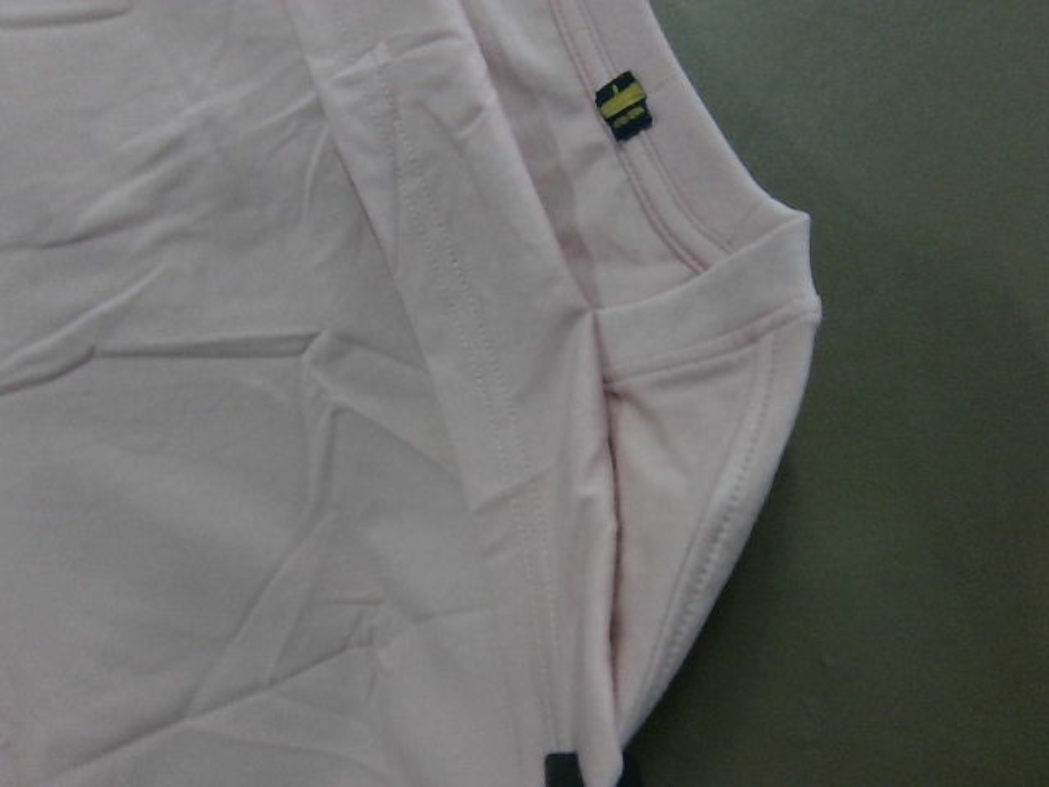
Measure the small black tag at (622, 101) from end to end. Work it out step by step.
Physical size ~ 1.6 cm
Endpoints: (610, 82), (639, 130)
Size in the image = sqrt((639 - 610)**2 + (130 - 82)**2) = 56 px
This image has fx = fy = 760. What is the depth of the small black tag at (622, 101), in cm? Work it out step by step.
Depth = focal length * physical size / size in the image = 760 * 1.6 / 56 = 21.7 cm
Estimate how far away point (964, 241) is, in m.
0.197
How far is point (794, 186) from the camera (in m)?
0.203
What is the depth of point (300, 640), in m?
0.222
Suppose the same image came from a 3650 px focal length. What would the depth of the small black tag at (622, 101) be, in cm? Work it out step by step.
Depth = focal length * physical size / size in the image = 3650 * 1.6 / 56 = 104.3 cm
